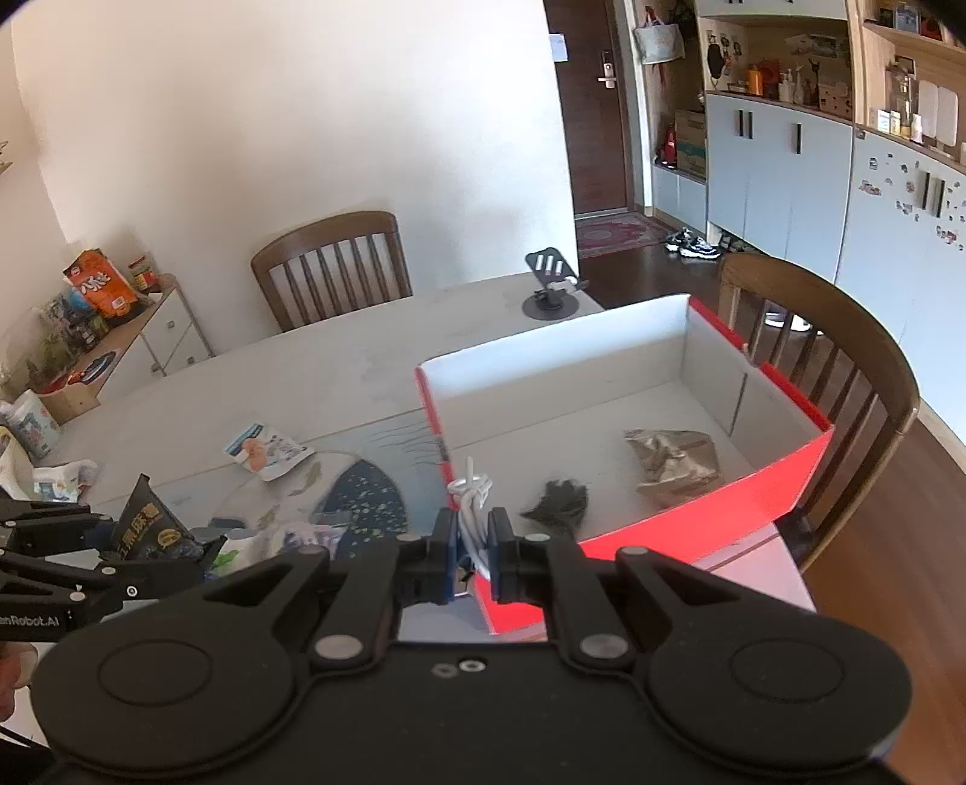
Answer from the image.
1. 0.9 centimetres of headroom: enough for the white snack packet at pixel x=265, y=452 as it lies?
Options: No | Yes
No
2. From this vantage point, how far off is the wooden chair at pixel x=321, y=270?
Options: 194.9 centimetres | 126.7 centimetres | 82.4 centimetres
126.7 centimetres
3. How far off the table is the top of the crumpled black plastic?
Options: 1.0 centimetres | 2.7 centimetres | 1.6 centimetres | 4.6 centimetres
2.7 centimetres
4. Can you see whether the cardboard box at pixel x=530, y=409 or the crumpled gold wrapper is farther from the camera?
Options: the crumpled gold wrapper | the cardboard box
the cardboard box
